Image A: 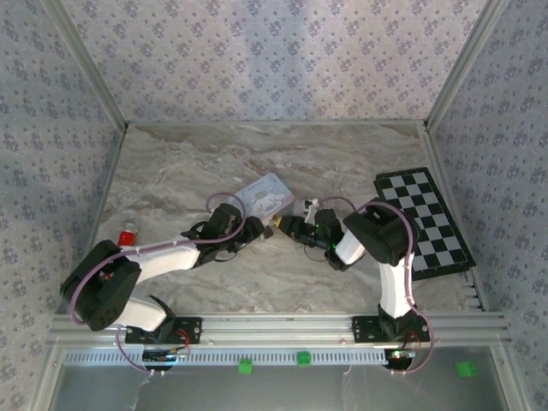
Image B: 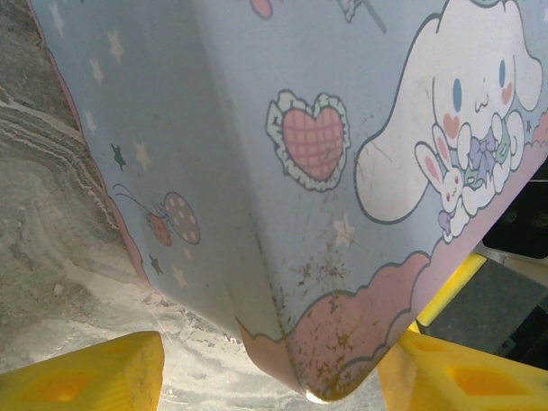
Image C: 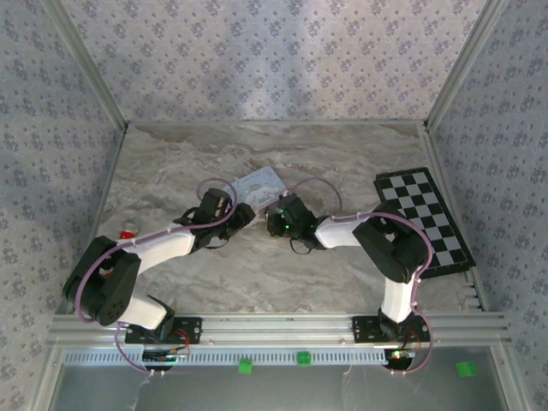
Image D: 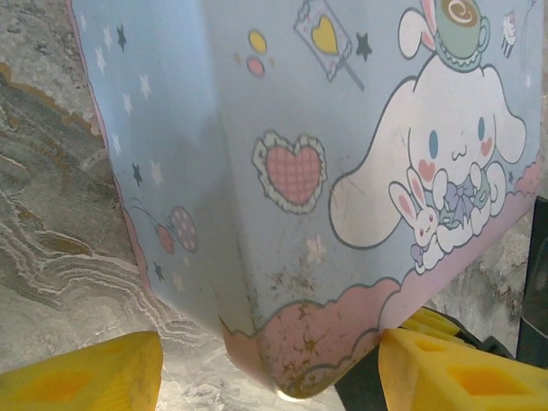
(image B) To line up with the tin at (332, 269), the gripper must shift right.
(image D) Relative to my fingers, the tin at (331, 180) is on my right.
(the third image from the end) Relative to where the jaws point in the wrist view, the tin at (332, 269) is 3.1 centimetres up.
